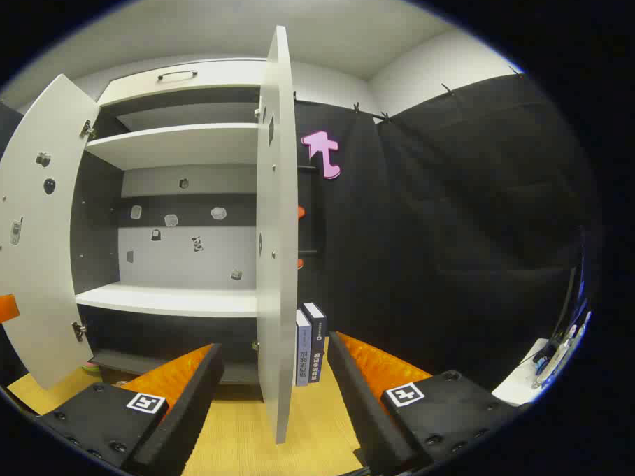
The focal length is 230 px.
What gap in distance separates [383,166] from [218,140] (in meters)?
0.890

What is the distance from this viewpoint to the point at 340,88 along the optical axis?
1.160m

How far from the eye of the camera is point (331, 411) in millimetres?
445

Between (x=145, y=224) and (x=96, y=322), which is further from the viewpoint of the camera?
(x=145, y=224)

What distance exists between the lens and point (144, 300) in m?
0.377

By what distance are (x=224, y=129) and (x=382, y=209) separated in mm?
856

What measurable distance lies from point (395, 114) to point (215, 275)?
131.1 cm

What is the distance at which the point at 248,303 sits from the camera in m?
0.479

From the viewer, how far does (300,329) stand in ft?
1.815

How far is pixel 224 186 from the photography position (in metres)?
0.674

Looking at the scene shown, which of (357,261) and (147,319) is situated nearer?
(147,319)

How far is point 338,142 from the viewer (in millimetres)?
1051

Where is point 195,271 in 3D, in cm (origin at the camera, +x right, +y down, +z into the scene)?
(-38.7, 12.2, 63.2)

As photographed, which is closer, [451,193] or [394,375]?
[394,375]

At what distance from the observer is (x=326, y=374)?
64.9 cm

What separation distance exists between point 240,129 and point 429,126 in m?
0.940

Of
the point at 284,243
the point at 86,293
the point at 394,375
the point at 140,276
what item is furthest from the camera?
the point at 140,276

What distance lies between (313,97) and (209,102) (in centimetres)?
82.4

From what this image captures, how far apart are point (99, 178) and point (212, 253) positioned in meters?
0.466

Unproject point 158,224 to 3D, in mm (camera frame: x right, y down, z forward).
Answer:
(-512, -56, 594)

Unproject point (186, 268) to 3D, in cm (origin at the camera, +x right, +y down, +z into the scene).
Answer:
(-41.7, 10.9, 62.2)

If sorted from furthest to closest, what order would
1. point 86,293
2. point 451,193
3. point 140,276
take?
point 451,193
point 140,276
point 86,293

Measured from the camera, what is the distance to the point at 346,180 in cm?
104.7
